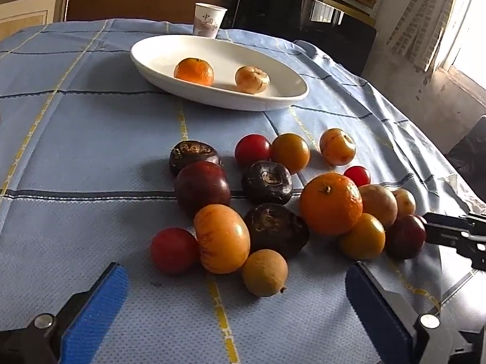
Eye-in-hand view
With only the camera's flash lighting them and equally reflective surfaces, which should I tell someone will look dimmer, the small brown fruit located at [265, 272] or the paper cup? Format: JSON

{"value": "the paper cup"}

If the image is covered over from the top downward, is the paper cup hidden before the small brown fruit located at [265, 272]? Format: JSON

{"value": "yes"}

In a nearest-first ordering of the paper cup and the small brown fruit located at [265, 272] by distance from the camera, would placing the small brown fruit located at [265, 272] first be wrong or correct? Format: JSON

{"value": "correct"}

